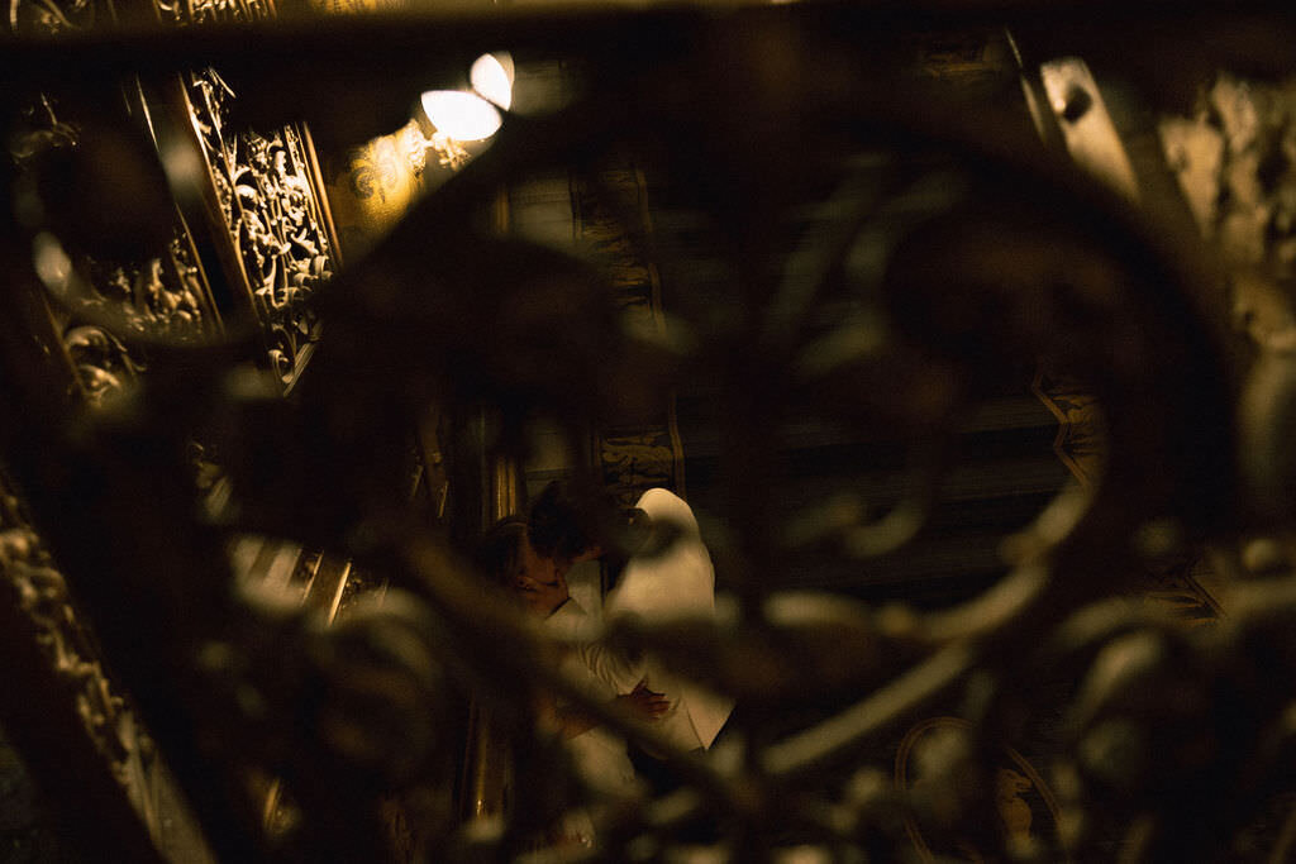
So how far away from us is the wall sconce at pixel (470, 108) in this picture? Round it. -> Around 245 centimeters.
